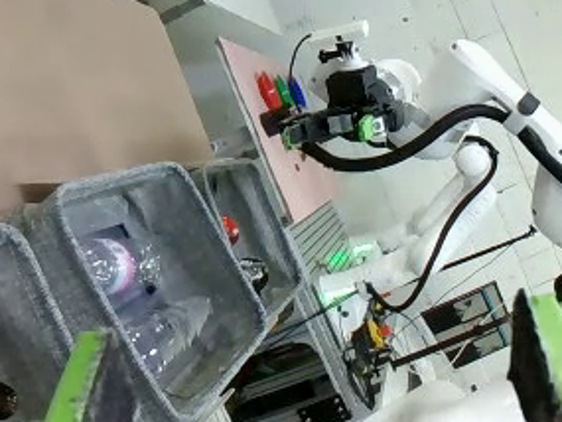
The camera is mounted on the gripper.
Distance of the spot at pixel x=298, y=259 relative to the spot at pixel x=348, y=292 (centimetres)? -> 115.1 cm
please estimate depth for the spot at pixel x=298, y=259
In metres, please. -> 1.190 m
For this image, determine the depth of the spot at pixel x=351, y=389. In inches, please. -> 91.6 in
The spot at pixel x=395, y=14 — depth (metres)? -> 3.611 m
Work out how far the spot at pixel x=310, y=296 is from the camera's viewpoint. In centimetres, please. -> 231.7 cm
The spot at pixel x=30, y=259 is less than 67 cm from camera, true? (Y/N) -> Y
